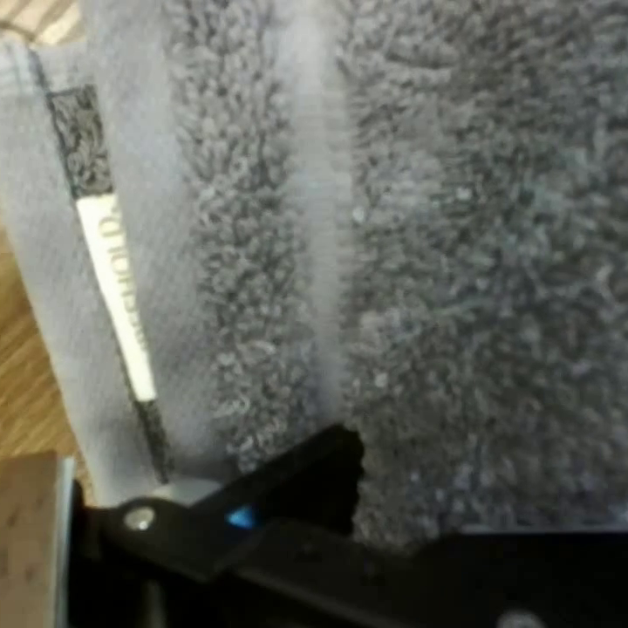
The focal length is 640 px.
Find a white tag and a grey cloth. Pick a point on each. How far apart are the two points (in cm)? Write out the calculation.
White tag: at (100, 216), depth ≈ 11.9 cm
Grey cloth: at (30, 97), depth ≈ 11.2 cm
Gap across the image ≈ 2.2 cm
Depth gap = 11.9 - 11.2 = 0.7 cm
Straight-line distance = √(gap across the image² + depth gap²) = √(2.2² + 0.7²) = 2.3 cm
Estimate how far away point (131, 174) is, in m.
0.114
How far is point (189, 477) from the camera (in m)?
0.131
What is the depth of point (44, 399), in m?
0.132
